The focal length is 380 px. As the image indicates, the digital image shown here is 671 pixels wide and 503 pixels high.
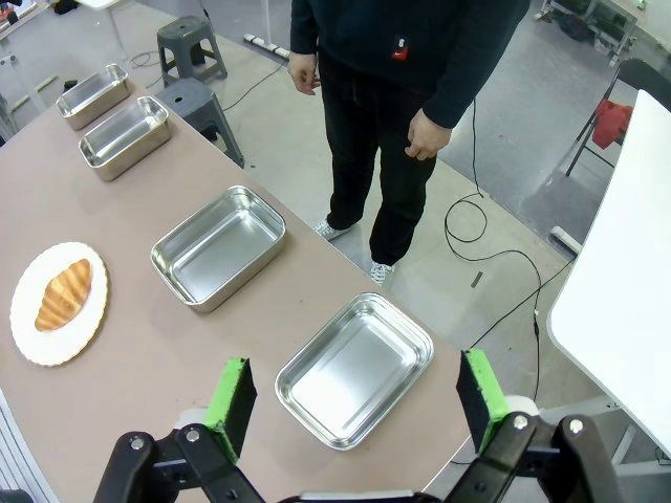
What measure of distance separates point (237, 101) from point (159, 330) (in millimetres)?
1916

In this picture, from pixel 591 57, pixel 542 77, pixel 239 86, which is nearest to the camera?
pixel 239 86

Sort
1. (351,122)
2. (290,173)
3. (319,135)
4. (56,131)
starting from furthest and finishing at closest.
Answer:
(319,135)
(290,173)
(351,122)
(56,131)

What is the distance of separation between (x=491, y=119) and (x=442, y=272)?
44.65 inches

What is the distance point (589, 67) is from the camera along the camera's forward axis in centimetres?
255.8

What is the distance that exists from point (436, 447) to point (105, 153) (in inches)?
31.63

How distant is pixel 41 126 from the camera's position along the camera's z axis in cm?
72.9

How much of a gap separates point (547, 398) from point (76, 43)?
4380mm

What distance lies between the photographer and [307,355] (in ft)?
1.529

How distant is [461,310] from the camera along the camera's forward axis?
4.877ft

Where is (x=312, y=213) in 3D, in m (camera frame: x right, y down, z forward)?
(-0.106, -0.208, 1.705)

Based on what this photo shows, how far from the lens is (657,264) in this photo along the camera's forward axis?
0.600 meters

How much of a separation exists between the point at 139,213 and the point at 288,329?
343mm

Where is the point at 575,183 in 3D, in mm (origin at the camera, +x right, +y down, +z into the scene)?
(1368, -431, 1843)

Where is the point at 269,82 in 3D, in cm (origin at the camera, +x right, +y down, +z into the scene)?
(-41.3, -110.2, 216.1)

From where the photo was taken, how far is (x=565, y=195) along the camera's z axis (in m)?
1.798

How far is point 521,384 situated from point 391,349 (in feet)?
3.715

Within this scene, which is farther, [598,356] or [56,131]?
[56,131]

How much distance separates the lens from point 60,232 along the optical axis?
58.2 cm

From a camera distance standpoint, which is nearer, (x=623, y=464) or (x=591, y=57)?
(x=623, y=464)

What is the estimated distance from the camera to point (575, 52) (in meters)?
2.658

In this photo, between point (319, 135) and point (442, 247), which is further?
point (319, 135)

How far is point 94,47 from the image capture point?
2444 mm
